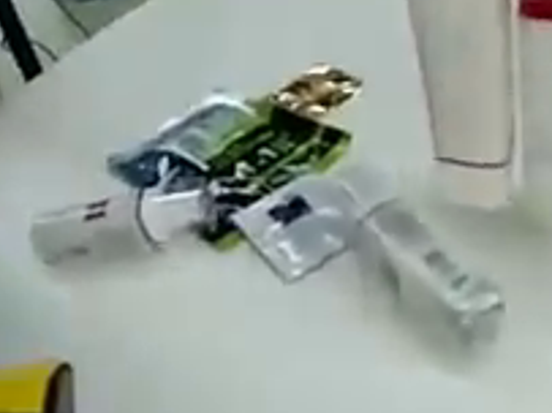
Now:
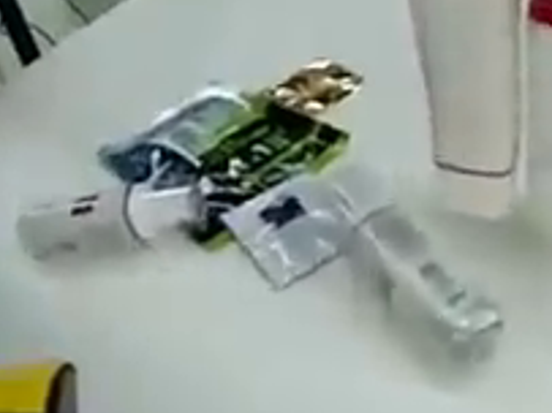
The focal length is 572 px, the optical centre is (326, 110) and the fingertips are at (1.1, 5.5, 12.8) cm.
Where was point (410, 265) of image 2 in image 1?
[414, 254]
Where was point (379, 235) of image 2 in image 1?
[383, 228]
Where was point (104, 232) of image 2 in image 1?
[116, 235]
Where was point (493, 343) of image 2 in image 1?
[496, 326]
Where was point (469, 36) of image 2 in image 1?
[463, 37]
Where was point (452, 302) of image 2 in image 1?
[456, 286]
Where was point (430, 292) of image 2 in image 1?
[435, 278]
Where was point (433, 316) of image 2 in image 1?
[440, 303]
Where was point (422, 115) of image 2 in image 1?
[422, 114]
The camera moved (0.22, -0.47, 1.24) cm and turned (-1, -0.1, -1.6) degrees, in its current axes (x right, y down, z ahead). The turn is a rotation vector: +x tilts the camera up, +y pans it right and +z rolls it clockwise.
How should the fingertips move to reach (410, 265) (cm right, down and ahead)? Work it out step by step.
Match in image 1: (414, 254)
Lens distortion: small
With the camera's turn undone = (414, 254) rotated by (1, 0.1, 1.6) degrees = (411, 246)
Parallax in y = 246 - 265 = -19 px
Pixels from centre = 246 - 110 = 136 px
Depth = (focal length · move down - pixels from centre · move ahead) / parallax = (572 · (-0.47) - 136 · 1.24) / (-19) = (-268.84 - 168.64) / (-19) = -437.48 / (-19) = 23.0 cm
Right of the camera ≈ 3.5 cm
Down from the camera ≈ 6.5 cm
From the fingertips = (right, down, depth) - fingertips = (3.5, 6.5, 23.0) - (1.1, 5.5, 12.8) = (2.4, 1.0, 10.2) cm
Would closing now pinch that exact spot? no
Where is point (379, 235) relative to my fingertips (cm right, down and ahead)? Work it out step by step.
Match in image 1: (383, 228)
Lens distortion: small
With the camera's turn undone = (383, 228) rotated by (1, 0.1, 1.6) degrees = (381, 219)
Parallax in y = 219 - 235 = -16 px
Pixels from centre = 219 - 110 = 109 px
Depth = (focal length · move down - pixels from centre · move ahead) / parallax = (572 · (-0.47) - 109 · 1.24) / (-16) = (-268.84 - 135.16) / (-16) = -404 / (-16) = 25.2 cm
Right of the camera = (x - centre x) · depth / focal length = (379 - 326) · 25.2 / 572 = 2.3 cm
Down from the camera = (y - centre y) · depth / focal length = (235 - 110) · 25.2 / 572 = 5.5 cm
From the fingertips = (right, down, depth) - fingertips = (2.3, 5.5, 25.2) - (1.1, 5.5, 12.8) = (1.2, 0.0, 12.4) cm
Would closing now pinch that exact spot? no
